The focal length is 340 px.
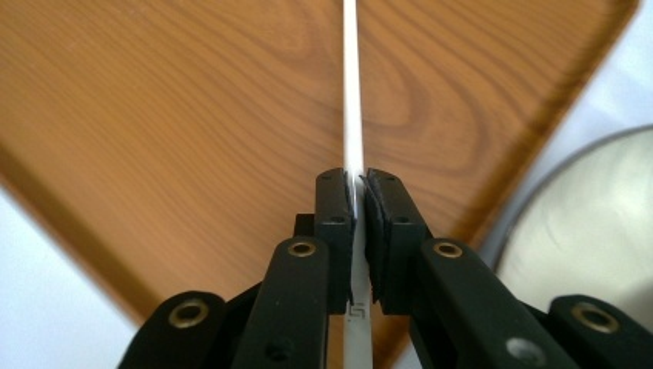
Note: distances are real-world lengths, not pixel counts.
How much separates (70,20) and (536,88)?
21.2 centimetres

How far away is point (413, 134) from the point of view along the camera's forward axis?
14.2 cm

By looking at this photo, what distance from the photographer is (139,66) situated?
0.471 ft

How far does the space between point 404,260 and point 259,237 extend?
64 mm

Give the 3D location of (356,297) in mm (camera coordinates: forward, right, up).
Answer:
(92, 9, -31)

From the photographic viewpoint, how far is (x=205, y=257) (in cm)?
12.3

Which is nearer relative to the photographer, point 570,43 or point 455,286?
point 455,286

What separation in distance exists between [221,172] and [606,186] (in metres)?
0.15

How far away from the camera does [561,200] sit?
11.9cm

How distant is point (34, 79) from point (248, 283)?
12.5 centimetres

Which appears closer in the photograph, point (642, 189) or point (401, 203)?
point (401, 203)

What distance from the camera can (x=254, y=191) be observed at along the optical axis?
131mm

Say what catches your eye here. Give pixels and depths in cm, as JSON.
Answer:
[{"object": "tray", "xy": [193, 114], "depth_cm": 13.9}, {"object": "plate", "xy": [593, 222], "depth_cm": 12.9}, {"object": "chopstick", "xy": [351, 93], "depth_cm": 13.9}]

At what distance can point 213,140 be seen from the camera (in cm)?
13.6

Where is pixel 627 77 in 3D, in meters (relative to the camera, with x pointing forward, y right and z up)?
(0.159, 0.145, 0.052)

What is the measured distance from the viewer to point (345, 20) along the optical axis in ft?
0.50

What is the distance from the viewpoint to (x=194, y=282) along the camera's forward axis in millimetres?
120
